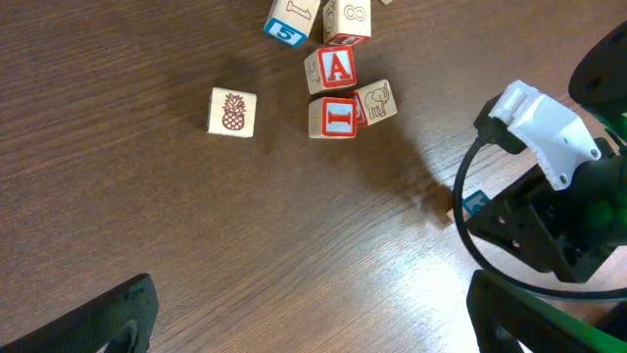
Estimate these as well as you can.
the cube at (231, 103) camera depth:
9 in.
